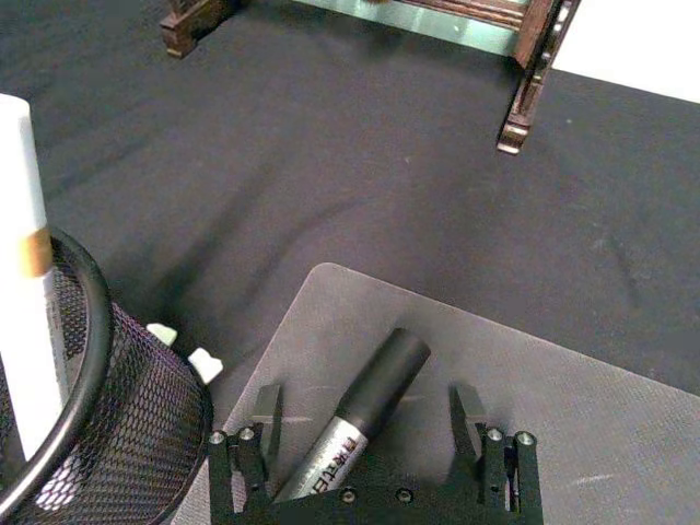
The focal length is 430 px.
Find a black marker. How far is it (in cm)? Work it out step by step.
Position in the image: (368, 404)
Endpoints: (336, 412), (373, 437)
Size in pixels = √((373 − 336)² + (437 − 412)²) = 45 px
Actual size ≈ 1.7 cm
Distance = focal length × actual size ÷ size in pixels = 430 × 1.7 ÷ 45 = 16.2 cm
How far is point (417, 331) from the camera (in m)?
0.202
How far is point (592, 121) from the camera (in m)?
0.277
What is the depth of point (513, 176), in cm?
25.4
